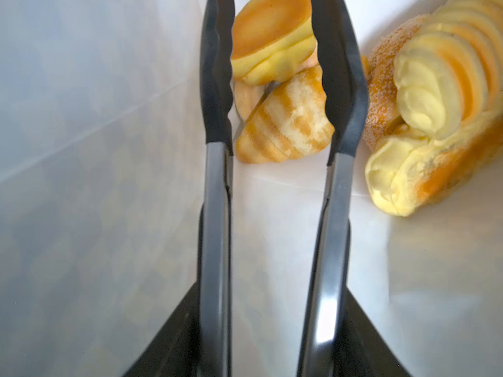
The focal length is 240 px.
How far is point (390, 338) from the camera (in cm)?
15.9
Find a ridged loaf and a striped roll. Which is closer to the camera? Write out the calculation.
Ridged loaf: at (460, 56), depth ≈ 15.6 cm
Striped roll: at (285, 124), depth ≈ 22.9 cm
Depths: 15.6 < 22.9
Closer to the camera: ridged loaf
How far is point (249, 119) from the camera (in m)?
0.247
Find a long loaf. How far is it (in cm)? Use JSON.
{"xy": [442, 165], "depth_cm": 18.6}
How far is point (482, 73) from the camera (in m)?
0.160
